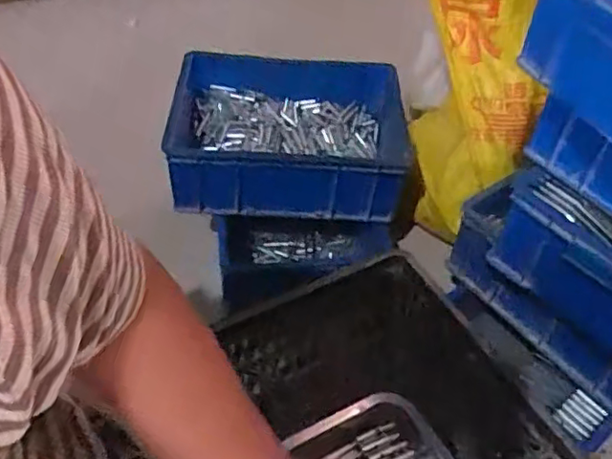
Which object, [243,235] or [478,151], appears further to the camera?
[243,235]

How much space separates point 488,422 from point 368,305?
21.0 centimetres

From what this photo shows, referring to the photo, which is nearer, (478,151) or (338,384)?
(338,384)

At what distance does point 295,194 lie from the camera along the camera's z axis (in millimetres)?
1052

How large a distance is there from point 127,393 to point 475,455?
481mm

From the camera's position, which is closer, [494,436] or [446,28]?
[494,436]

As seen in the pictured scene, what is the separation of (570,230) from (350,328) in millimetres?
305

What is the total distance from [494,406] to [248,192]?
53.3cm

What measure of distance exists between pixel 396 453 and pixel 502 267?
30.6 centimetres

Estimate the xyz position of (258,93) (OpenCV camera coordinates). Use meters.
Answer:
(-0.095, -0.273, 1.191)

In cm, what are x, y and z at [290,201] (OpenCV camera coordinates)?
(-2.8, -5.0, 106.0)

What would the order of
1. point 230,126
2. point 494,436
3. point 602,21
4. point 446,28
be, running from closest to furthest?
point 602,21 → point 494,436 → point 446,28 → point 230,126

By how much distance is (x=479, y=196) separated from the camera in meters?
0.950

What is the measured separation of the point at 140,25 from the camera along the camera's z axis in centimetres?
198.2

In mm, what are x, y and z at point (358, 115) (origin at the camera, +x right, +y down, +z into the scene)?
(105, -231, 1203)

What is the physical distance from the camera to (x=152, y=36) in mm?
1994

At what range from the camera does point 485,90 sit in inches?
40.48

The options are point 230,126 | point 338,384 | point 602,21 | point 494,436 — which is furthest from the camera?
point 230,126

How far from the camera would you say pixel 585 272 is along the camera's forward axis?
0.712m

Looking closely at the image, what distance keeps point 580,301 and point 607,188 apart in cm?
14.4

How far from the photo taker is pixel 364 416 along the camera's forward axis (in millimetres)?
706

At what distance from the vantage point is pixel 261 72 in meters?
1.184

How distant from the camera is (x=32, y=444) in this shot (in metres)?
0.391
